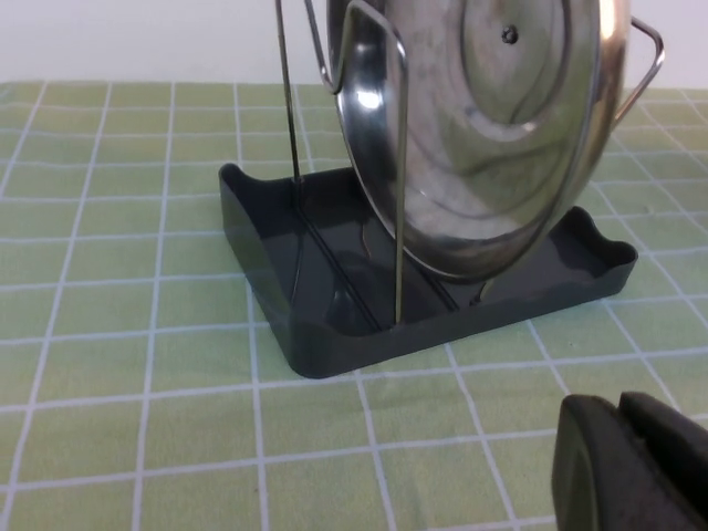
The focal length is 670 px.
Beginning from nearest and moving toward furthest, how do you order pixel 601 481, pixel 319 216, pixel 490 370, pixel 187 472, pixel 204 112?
pixel 601 481 → pixel 187 472 → pixel 490 370 → pixel 319 216 → pixel 204 112

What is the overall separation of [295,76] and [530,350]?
1.180ft

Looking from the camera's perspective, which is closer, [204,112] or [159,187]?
[159,187]

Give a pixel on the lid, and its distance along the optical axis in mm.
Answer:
[487, 132], 342 mm

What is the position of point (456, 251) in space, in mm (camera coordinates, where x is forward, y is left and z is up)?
(342, -55, 12)

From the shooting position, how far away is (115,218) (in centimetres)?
42.8

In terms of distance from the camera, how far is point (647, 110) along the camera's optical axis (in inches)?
24.22

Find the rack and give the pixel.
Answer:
(288, 277)

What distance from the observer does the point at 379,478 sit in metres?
0.29

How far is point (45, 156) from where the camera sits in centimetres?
48.0

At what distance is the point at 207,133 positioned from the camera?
525 mm

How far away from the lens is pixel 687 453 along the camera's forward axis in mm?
90

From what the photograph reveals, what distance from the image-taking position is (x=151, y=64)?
1.901 feet

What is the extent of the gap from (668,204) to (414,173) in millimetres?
221

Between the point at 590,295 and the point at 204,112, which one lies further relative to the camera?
the point at 204,112

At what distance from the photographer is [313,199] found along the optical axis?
446 millimetres

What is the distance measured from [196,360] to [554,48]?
22.1 centimetres

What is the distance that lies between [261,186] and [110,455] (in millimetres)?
199

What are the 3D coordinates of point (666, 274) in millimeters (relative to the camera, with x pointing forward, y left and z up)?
(419, -197, 0)
